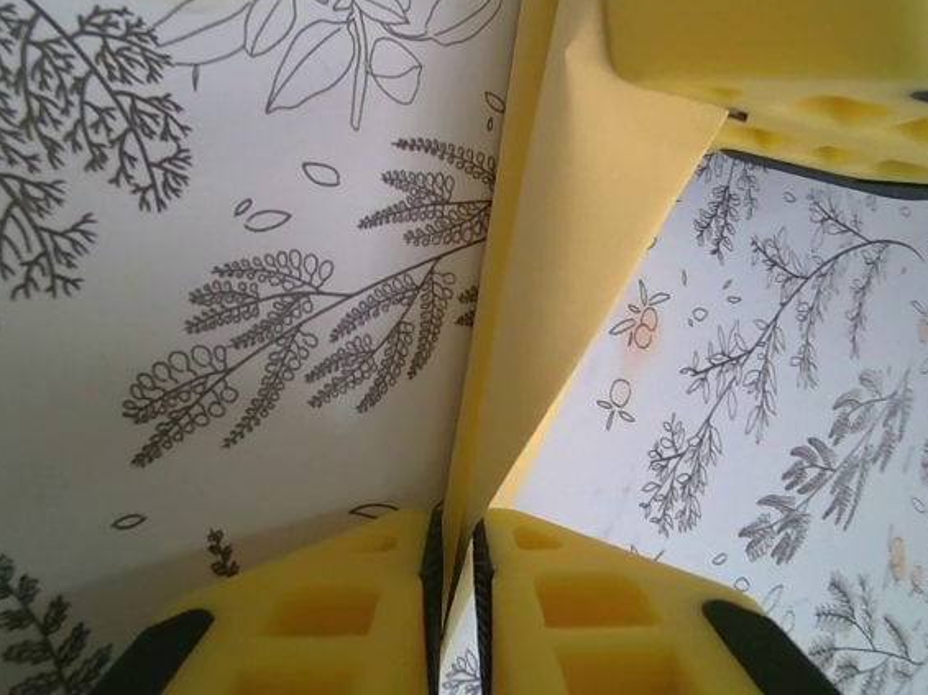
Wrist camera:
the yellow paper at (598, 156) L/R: right
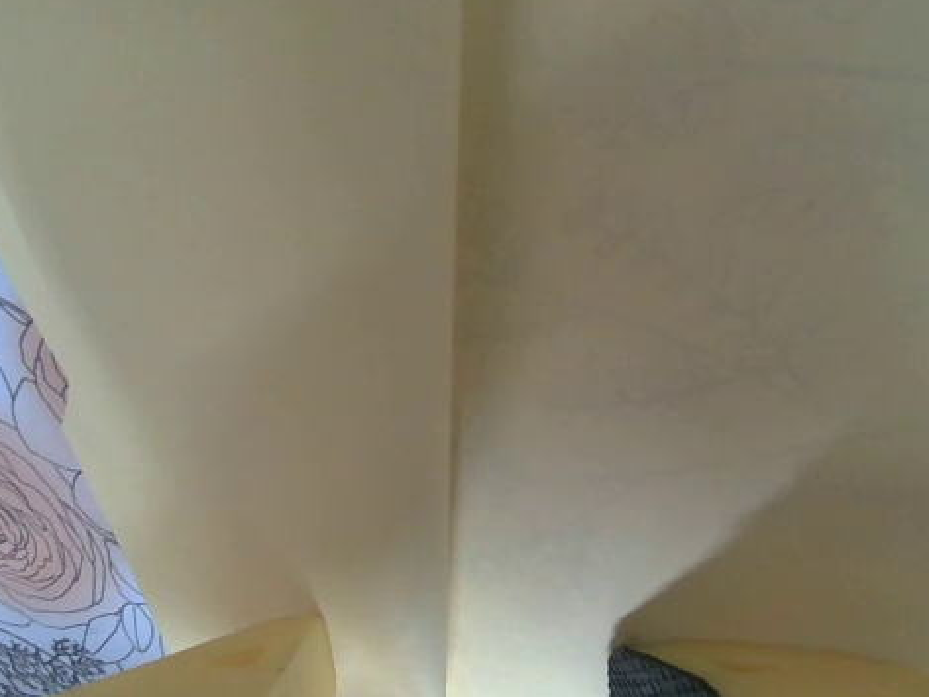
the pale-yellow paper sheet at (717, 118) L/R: right
